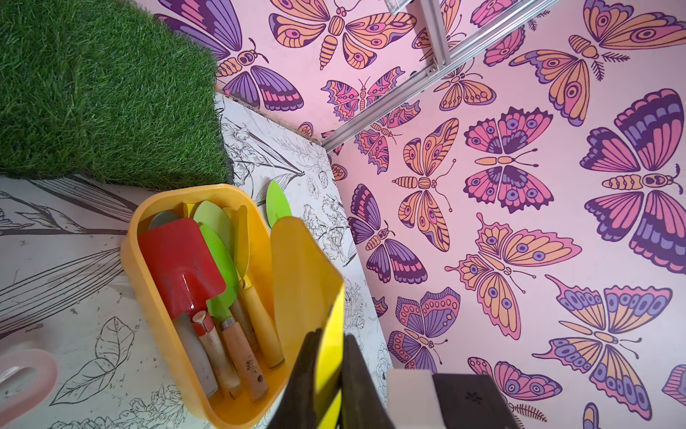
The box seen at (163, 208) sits 271 mm from the camera.
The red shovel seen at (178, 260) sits 249 mm from the camera.
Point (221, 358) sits 259 mm from the camera.
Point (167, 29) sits 357 mm from the camera.
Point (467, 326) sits 574 mm from the camera.
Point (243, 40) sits 431 mm from the camera.
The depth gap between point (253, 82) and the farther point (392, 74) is 122 mm.
